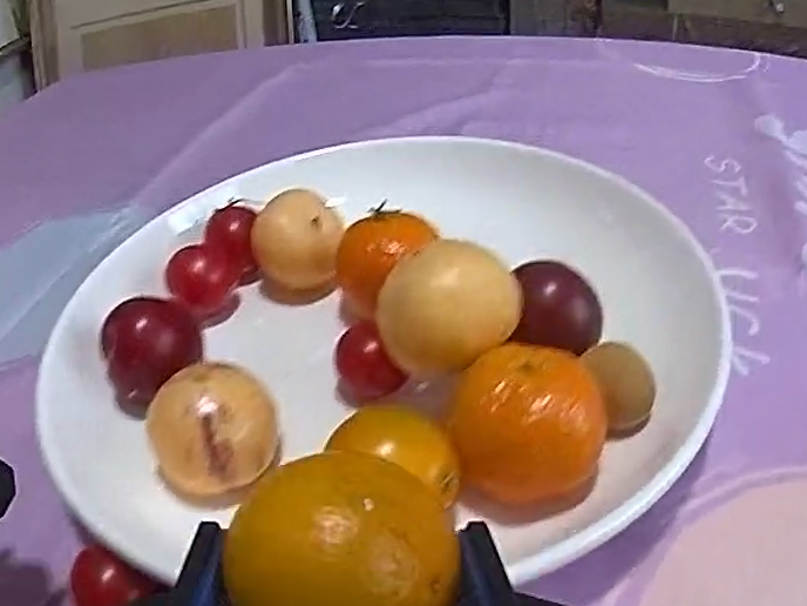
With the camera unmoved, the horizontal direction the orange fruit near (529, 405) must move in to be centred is left.
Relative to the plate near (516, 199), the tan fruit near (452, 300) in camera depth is closer.
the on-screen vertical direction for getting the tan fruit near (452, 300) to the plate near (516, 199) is up
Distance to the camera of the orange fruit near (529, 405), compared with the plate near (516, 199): closer.
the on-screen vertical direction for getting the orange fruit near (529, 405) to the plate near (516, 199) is up
